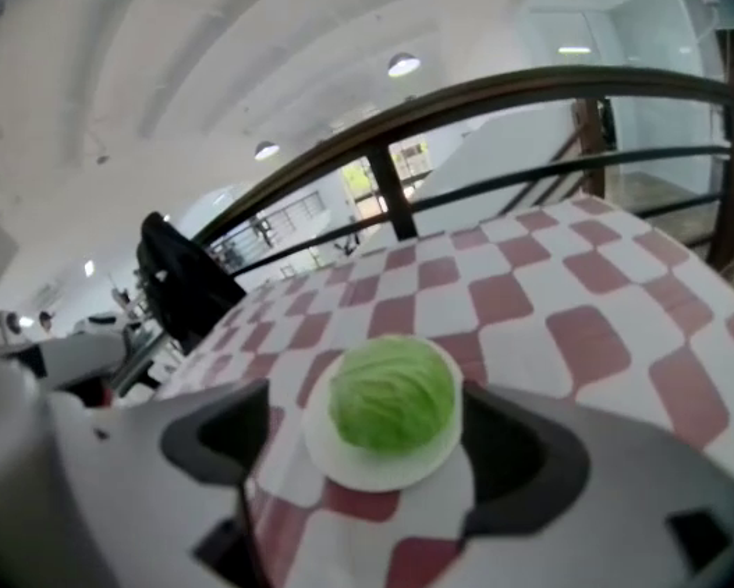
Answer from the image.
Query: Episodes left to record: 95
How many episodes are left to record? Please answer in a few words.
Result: 95 episodes
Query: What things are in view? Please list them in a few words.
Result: Cabbage, white plate, checkered tablecloth, gripper, railing, ceiling lamps
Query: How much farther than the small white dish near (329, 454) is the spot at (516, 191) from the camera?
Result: 1357 mm.
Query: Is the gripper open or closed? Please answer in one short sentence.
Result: The gripper is open.
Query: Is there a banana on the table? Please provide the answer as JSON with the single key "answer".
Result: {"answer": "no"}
